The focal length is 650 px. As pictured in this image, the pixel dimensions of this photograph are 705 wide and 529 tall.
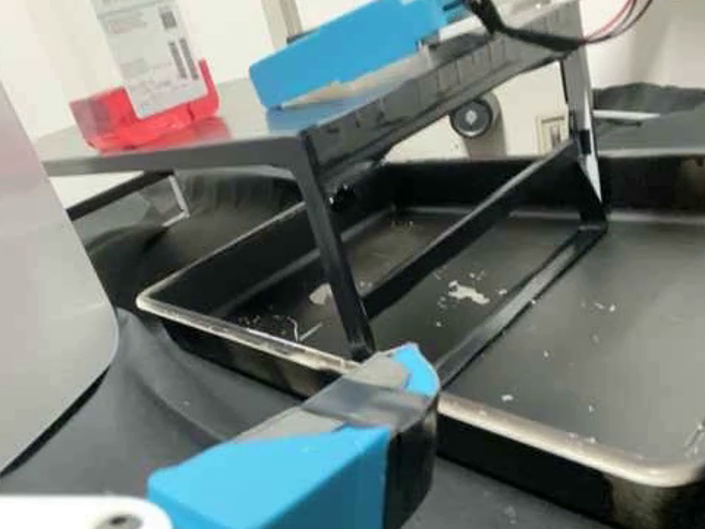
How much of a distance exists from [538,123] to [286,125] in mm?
346

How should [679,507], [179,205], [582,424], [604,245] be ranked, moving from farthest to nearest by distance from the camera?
1. [179,205]
2. [604,245]
3. [582,424]
4. [679,507]

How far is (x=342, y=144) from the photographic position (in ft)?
0.903

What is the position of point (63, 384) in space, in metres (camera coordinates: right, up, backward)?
(-0.188, -0.078, -0.416)

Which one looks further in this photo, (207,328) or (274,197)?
(274,197)

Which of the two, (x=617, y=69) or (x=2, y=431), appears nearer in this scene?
(x=2, y=431)

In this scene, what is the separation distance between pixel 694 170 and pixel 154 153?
322 mm

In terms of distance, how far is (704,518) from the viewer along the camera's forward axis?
230mm

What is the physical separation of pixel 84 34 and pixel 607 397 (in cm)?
33.1

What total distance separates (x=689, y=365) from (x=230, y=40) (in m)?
0.871

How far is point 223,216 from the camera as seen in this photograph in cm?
76.1

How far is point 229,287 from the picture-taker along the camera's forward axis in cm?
50.3

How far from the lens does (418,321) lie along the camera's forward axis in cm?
41.0

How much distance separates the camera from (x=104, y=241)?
0.712 meters

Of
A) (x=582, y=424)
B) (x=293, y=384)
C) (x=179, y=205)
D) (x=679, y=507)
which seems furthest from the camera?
(x=179, y=205)

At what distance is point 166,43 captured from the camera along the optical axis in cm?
38.3

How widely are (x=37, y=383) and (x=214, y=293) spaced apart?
14.1 centimetres

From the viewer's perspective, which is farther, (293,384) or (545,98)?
(545,98)

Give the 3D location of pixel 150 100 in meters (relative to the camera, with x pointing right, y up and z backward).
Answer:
(-0.117, 0.094, -0.378)

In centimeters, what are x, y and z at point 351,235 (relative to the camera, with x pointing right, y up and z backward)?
(-0.1, 2.6, -57.7)

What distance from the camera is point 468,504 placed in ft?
0.852

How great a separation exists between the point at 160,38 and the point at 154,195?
0.495 metres

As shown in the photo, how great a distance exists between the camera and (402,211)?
0.596 meters
